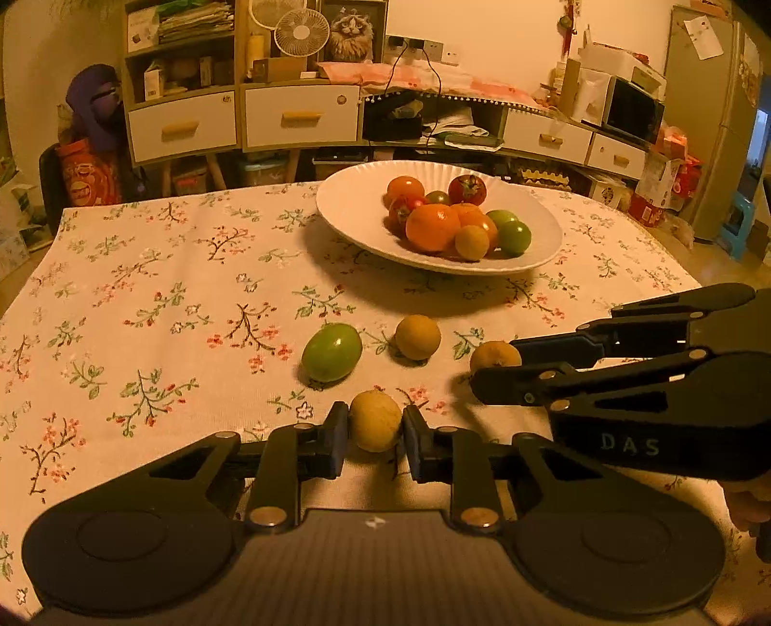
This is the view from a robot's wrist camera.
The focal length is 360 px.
How wide must the gripper open to fit around the green fruit seen at [331, 352] (m)? Number only.
0.028
Between the flowered cloth and the green fruit seen at [331, 352], what's closest to the camera?
green fruit
What depth would a depth sensor at the camera report for the pale yellow round fruit seen at [375, 426] (m)? Number only.
0.141
Judging from the image, how far is the green fruit seen at [331, 352] from the flowered cloth seen at [145, 289] (m)? Number only.
0.168
